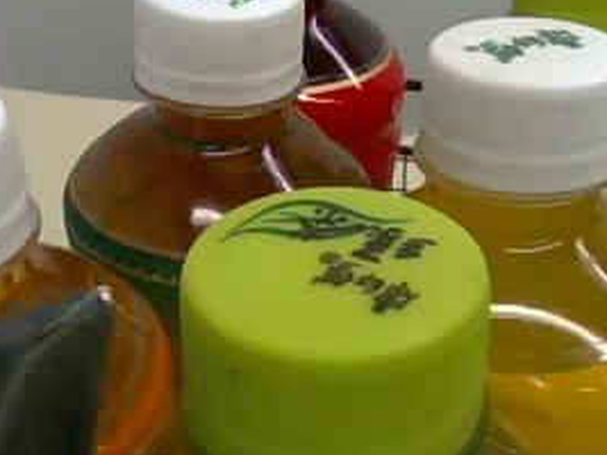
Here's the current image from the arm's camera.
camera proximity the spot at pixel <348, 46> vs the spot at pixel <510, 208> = the spot at pixel <510, 208>
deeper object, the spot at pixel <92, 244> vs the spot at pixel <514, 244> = the spot at pixel <92, 244>
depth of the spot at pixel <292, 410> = 0.08 m
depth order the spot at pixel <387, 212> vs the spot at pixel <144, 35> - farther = the spot at pixel <144, 35>
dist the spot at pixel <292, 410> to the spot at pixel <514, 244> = 0.08 m
